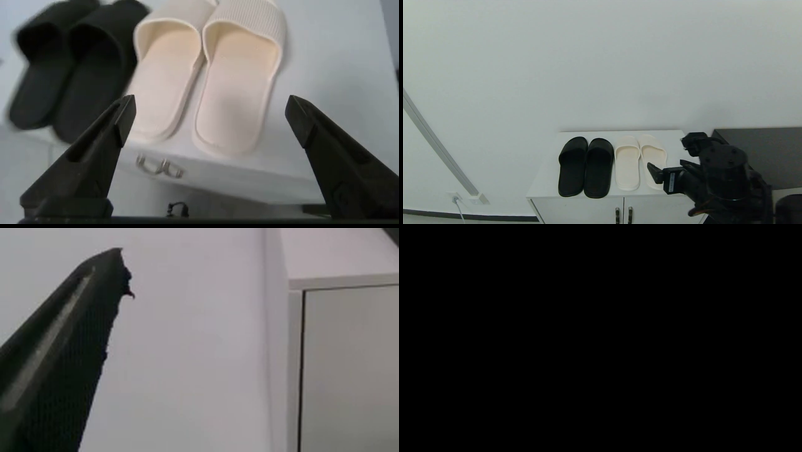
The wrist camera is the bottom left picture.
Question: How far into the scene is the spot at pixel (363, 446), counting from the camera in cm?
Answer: Approximately 46.0 centimetres.

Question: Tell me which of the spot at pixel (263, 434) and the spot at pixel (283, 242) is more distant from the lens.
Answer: I'd go with the spot at pixel (263, 434).

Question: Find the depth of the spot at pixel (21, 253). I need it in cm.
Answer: Looks like 68.4 centimetres.

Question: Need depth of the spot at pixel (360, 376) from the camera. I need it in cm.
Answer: Roughly 38.7 centimetres.

